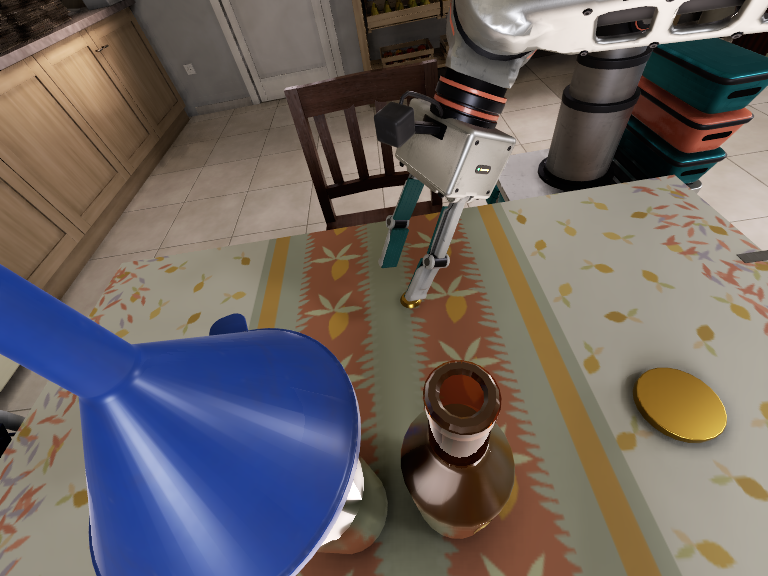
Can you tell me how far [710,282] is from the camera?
16.95 inches

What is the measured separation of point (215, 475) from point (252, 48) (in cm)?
372.8

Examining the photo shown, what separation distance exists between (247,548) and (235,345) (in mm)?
66

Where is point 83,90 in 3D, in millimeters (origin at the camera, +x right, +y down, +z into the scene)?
(-1914, -1258, 2099)

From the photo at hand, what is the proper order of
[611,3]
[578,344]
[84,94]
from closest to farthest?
[611,3] < [578,344] < [84,94]

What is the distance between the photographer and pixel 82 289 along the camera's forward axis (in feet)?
5.995

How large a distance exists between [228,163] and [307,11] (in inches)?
58.08

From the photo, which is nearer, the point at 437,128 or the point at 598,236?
the point at 437,128

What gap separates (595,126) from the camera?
30.76 inches

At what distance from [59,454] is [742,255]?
929 mm

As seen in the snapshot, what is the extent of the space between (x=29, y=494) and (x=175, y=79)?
3.751 m

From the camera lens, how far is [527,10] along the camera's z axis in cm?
22.7

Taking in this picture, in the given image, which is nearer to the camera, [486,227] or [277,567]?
[277,567]

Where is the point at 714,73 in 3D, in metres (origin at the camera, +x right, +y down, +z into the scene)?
(0.672, -0.436, 0.670)

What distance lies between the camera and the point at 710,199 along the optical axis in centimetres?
156.4

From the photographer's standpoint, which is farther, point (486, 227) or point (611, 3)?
point (486, 227)

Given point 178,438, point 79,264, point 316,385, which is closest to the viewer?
point 178,438

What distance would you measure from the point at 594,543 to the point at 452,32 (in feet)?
1.483

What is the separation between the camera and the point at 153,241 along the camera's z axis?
6.625ft

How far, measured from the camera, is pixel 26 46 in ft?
5.732

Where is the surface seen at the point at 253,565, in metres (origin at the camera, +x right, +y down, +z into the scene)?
(-0.042, 0.089, 0.106)

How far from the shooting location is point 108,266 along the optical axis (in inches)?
75.82

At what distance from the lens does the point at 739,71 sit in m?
0.651
